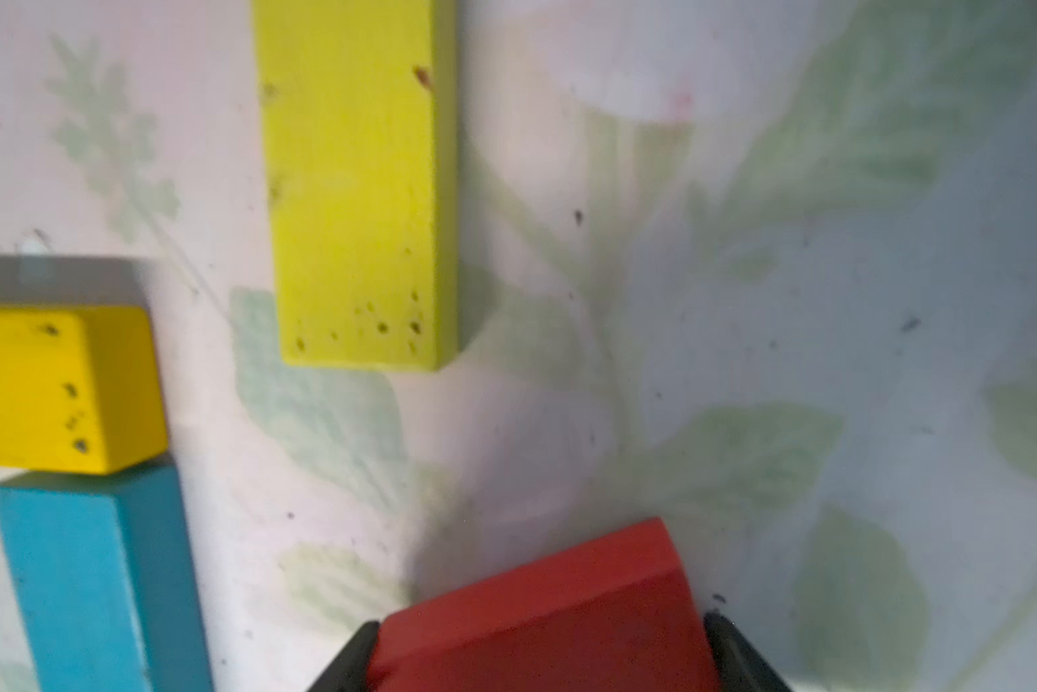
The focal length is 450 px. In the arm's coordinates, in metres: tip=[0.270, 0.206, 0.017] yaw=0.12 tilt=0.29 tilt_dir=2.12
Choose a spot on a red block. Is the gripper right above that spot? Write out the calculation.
Red block: pixel (545, 657)
Going straight down, the gripper lands at: (530, 631)
Error right in the picture ~ 0.005 m
Error up in the picture ~ 0.005 m (as if seen from straight overhead; perspective puts the point's pixel below the landing spot)
Picture right, in the arm's axes = (cos(yaw), sin(yaw)) = (cos(0.12), sin(0.12)) = (0.993, 0.120)
Picture up, in the arm's axes = (-sin(yaw), cos(yaw)) = (-0.120, 0.993)
Move = error right * picture right + error up * picture up = 0.005 * (0.993, 0.120) + 0.005 * (-0.120, 0.993) = (0.004, 0.006) m
Target = tip + move = (0.270, 0.206) + (0.004, 0.006) = (0.274, 0.212) m
Length of the move = sqrt(0.004**2 + 0.006**2) = 0.007 m
Lined up (within 0.02 m)? 0.007 < 0.02, so yes
